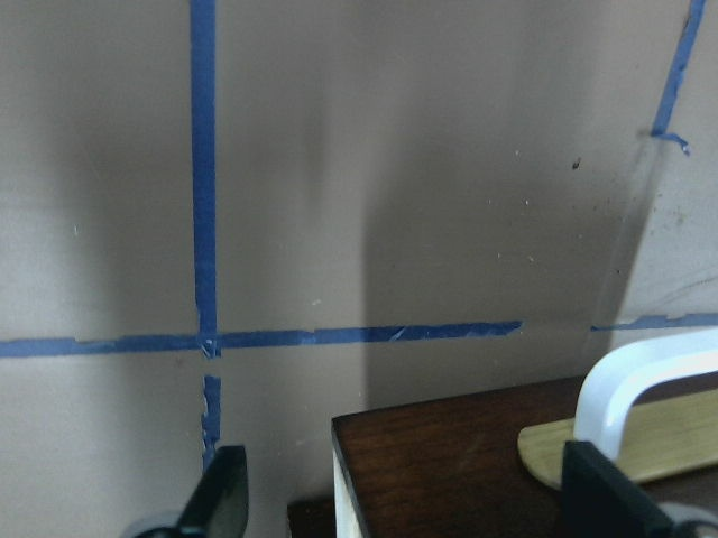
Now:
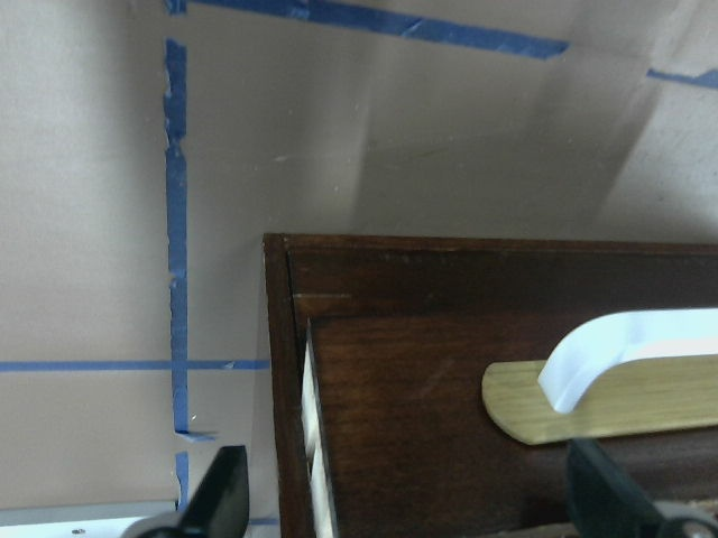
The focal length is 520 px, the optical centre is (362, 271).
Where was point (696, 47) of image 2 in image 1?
[624, 305]
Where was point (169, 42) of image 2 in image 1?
[207, 377]
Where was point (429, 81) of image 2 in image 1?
[415, 366]
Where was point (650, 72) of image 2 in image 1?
[592, 328]
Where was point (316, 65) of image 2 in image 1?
[324, 372]
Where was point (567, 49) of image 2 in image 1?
[521, 326]
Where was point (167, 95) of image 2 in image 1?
[205, 415]
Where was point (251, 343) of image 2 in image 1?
out of view
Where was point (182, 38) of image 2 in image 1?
[217, 373]
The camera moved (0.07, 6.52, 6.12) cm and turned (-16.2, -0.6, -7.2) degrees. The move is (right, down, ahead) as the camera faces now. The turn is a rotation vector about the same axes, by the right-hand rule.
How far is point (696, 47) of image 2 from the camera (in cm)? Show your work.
Match in image 1: (624, 305)
Lens distortion: small
With the camera's turn undone = (624, 305) rotated by (16.2, 0.6, 7.2) degrees = (637, 190)
Shift in y = 190 − 47 = 143 px
Pixels from centre = 190 − 271 = -81 px
Depth = (focal length × move down − pixels from centre × move ahead) / shift = (520 × 6.52 − (-81) × 6.12) / 143 = (3390.4 − (-495.72)) / 143 = 3886.12 / 143 = 27.2 cm
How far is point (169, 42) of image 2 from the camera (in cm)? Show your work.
Match in image 1: (207, 377)
Lens distortion: small
With the camera's turn undone = (207, 377) rotated by (16.2, 0.6, 7.2) degrees = (212, 209)
Shift in y = 209 − 42 = 167 px
Pixels from centre = 209 − 271 = -62 px
Depth = (focal length × move down − pixels from centre × move ahead) / shift = (520 × 6.52 − (-62) × 6.12) / 167 = (3390.4 − (-379.44)) / 167 = 3769.84 / 167 = 22.6 cm
